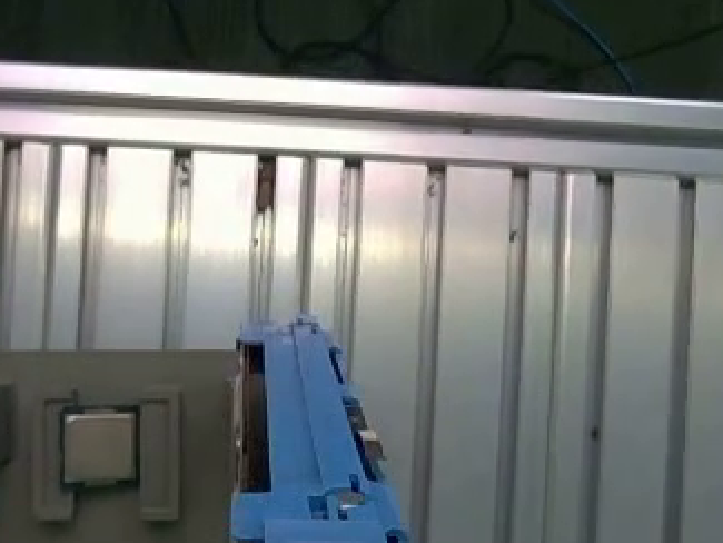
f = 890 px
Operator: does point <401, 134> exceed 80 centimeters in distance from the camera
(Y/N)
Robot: N
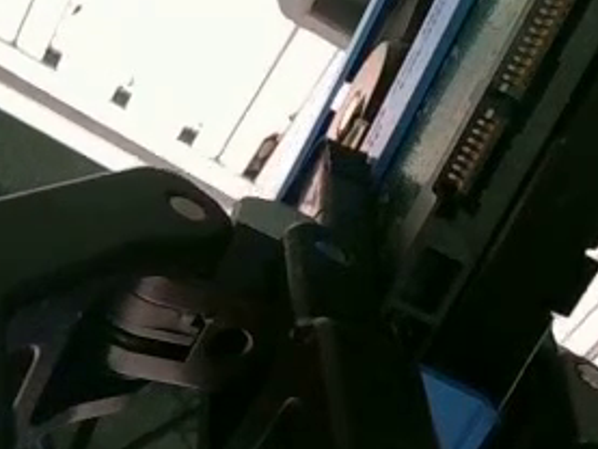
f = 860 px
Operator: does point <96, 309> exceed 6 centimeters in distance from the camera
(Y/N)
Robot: Y
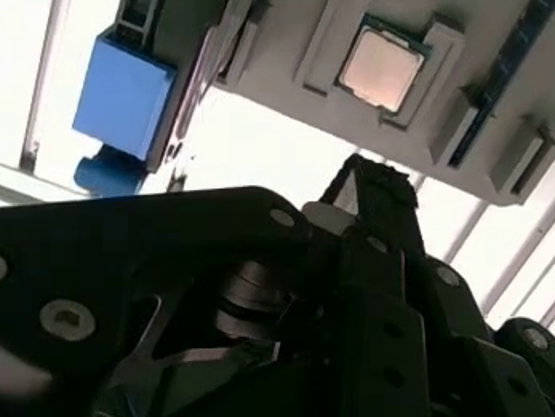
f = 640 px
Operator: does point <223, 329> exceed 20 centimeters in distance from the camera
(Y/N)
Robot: N
